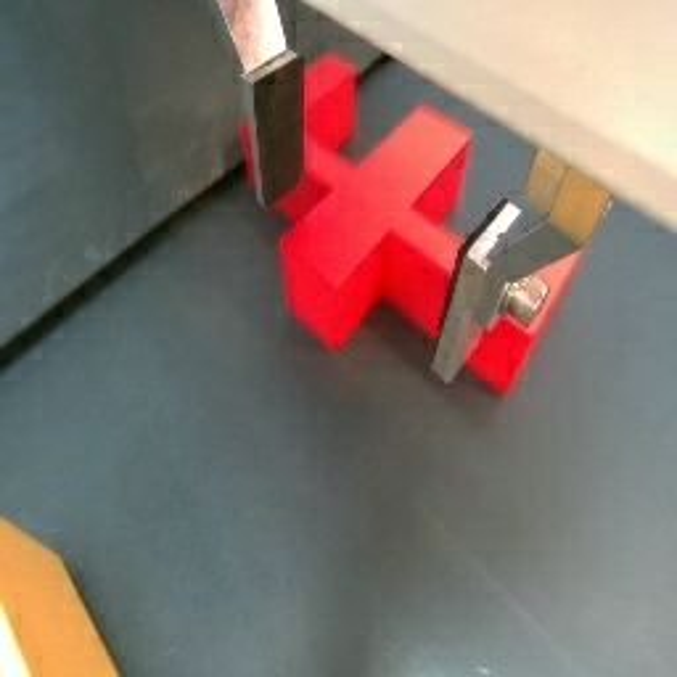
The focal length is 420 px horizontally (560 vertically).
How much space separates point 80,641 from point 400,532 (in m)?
0.098

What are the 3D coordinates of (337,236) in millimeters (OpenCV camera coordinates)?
(3, -32, 167)

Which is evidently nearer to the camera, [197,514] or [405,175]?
[197,514]

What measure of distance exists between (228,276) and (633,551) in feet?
0.591

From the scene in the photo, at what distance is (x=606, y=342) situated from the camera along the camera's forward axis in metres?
0.178

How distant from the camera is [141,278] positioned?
0.652 feet

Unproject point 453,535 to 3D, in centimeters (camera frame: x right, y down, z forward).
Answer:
(4.2, 5.0, 14.2)

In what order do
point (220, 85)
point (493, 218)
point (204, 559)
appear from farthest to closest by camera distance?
point (220, 85) > point (204, 559) > point (493, 218)

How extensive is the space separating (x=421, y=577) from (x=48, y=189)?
191 mm

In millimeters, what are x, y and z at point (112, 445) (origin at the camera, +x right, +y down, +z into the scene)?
(-84, 30, 159)

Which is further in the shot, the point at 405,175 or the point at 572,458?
the point at 405,175

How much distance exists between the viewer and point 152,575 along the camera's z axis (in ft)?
0.451

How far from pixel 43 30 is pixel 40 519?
0.498ft

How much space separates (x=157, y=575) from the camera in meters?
0.138

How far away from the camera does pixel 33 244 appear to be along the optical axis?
17.5cm

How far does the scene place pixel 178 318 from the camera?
187 mm

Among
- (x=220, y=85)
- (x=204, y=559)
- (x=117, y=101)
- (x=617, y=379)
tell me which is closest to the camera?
(x=204, y=559)

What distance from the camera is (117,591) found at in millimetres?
135

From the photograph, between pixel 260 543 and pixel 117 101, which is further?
pixel 117 101

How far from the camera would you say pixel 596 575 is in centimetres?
13.6

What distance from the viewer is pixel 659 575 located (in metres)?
0.136

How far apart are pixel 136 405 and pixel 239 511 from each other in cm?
5.7

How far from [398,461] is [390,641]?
0.046m
